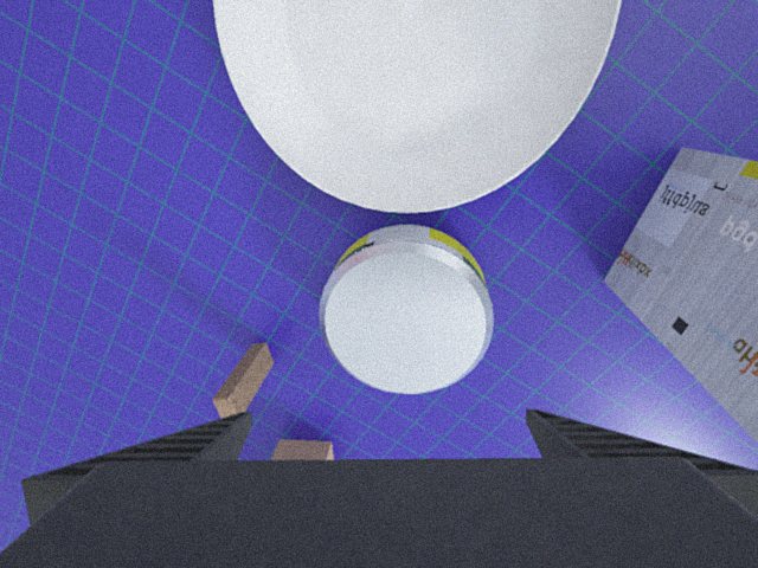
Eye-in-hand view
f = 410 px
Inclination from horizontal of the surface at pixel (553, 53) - 27°
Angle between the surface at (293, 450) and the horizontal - 90°
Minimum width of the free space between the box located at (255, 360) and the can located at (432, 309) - 5.0 cm
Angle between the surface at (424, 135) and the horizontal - 0°
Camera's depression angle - 65°
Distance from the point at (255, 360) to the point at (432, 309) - 11.1 cm
